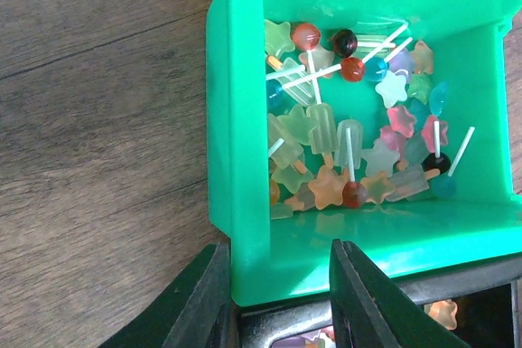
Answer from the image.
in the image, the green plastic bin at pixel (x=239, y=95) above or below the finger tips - above
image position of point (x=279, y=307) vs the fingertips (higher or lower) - lower
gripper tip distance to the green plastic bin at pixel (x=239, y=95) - 4.7 cm
